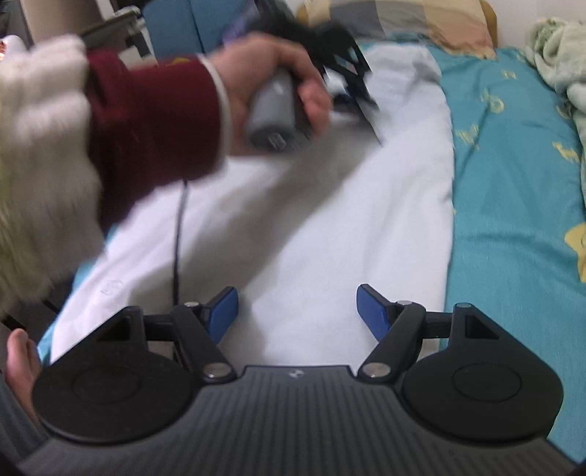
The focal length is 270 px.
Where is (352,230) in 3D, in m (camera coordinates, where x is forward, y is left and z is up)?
(0.207, -0.043, -0.002)

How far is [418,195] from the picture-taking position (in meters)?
0.210

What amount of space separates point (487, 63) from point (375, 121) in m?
0.590

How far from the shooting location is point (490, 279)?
16.6 centimetres

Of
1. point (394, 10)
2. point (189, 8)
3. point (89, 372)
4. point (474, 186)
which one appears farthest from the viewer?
point (189, 8)

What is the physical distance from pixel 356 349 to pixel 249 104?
17.1cm

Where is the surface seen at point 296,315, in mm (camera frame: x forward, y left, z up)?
(167, 1, -56)

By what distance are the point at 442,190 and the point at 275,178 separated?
6.44 inches

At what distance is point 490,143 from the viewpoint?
0.280 m

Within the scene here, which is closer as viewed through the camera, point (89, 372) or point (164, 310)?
point (89, 372)

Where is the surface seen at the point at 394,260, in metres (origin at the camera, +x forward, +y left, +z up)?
(0.178, -0.066, -0.023)

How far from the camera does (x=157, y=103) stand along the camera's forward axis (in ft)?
0.419

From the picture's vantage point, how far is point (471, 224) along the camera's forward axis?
19.4 centimetres

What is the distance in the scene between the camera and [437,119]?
0.914 feet

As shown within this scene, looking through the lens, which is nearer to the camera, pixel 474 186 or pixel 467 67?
pixel 474 186

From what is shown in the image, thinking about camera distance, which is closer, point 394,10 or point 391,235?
point 391,235

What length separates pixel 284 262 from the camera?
199 mm

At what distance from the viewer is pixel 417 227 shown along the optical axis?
189mm

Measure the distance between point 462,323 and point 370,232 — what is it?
130 mm

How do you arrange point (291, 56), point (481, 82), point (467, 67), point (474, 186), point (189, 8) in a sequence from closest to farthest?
point (291, 56), point (474, 186), point (481, 82), point (467, 67), point (189, 8)

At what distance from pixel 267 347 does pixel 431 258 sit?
0.401 ft

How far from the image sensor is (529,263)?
16.4 cm

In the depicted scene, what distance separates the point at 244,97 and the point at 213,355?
0.163 metres
